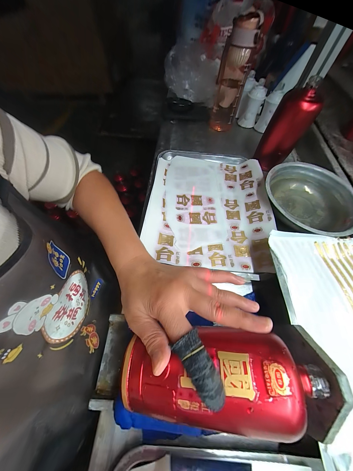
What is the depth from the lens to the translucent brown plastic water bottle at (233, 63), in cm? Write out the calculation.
Edges: (252, 10), (214, 130)
Real size parallel to the image plane ≈ 36.7 cm
Apparent size = √((252 - 214)² + (130 - 10)²) = 126 px
Focal length ≈ 170 px
Distance from the camera = focal length · real size / apparent size = 170 · 36.7 / 126 = 49.5 cm
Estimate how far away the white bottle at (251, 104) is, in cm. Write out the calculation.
Edges: (263, 78), (244, 128)
Real size parallel to the image plane ≈ 17.7 cm
Apparent size = √((263 - 244)² + (128 - 78)²) = 53 px
Distance from the camera = focal length · real size / apparent size = 170 · 17.7 / 53 = 56.8 cm
